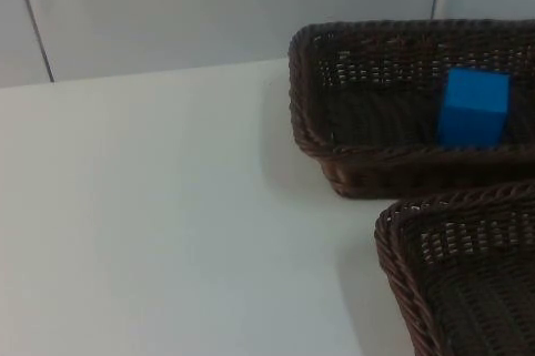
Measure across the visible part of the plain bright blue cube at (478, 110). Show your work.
Physical span ≈ 5.0 cm
Edge pixels: (442, 106), (506, 114)
Span in the image = sqrt((506 - 442)^2 + (114 - 106)^2) = 64 px
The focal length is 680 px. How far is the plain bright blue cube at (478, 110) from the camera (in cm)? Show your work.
Depth = focal length * physical span / span in the image = 680 * 5.0 / 64 = 53.1 cm
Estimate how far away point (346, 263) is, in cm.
53.0
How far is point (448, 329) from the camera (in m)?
0.471
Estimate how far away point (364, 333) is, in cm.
48.6
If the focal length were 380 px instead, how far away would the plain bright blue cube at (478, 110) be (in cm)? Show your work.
Depth = focal length * physical span / span in the image = 380 * 5.0 / 64 = 29.7 cm
